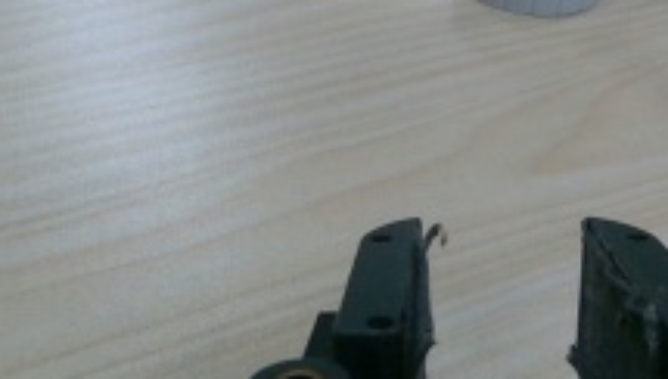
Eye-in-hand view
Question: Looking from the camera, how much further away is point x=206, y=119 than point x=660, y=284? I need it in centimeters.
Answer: about 12.0cm

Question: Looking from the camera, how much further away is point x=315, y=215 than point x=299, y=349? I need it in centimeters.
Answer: about 2.8cm

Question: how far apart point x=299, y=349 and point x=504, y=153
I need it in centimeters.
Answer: about 8.1cm

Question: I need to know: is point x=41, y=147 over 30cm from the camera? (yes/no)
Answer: no

